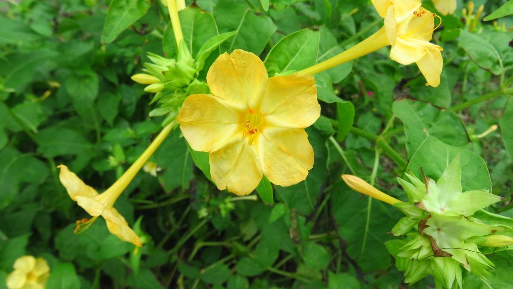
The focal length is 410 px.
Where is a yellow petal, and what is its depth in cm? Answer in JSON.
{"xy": [207, 122], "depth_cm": 8.5}
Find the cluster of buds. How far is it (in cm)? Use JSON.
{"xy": [171, 81], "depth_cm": 9.2}
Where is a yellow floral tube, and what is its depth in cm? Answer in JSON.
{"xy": [110, 195], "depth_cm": 10.5}
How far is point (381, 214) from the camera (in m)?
0.120
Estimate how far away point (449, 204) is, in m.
0.086
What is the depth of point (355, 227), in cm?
12.1
